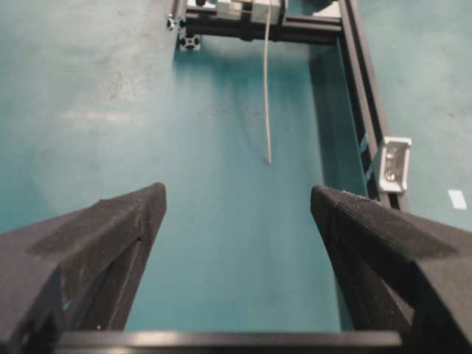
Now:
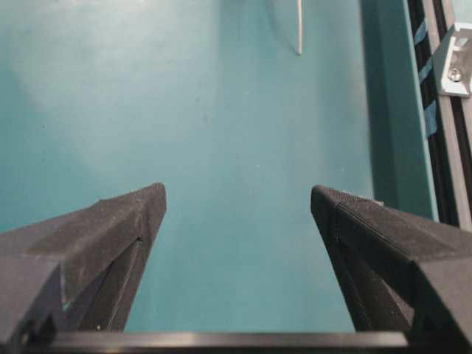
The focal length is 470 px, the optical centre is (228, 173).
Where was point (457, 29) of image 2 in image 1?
[386, 142]
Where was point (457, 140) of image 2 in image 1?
hidden
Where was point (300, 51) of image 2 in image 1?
[270, 161]
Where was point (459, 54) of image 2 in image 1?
[392, 160]
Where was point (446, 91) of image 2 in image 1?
[384, 189]
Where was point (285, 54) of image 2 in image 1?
[258, 164]
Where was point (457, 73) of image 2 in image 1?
[392, 175]
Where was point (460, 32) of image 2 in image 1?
[389, 143]
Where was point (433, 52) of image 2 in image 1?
[372, 159]
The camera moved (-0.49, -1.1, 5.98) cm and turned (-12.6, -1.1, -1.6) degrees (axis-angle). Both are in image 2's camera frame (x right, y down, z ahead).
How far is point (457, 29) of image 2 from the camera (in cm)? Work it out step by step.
In image 1: (386, 142)
Lens distortion: small
Without the rotation = (386, 142) rotated by (12.6, 1.1, 1.6) degrees = (405, 39)
Shift in x = 405 − 457 = -52 px
Pixels from centre = 405 − 228 = 177 px
Depth = (focal length × move right − pixels from centre × move ahead) ÷ shift = (470 × (-0.49) − 177 × 5.98) ÷ (-52) = (-230.3 − 1058.46) ÷ (-52) = -1288.76 ÷ (-52) = 24.8 cm
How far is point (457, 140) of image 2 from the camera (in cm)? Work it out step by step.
In image 1: hidden, so can't triangulate
Depth by eye ≈ 24.6 cm
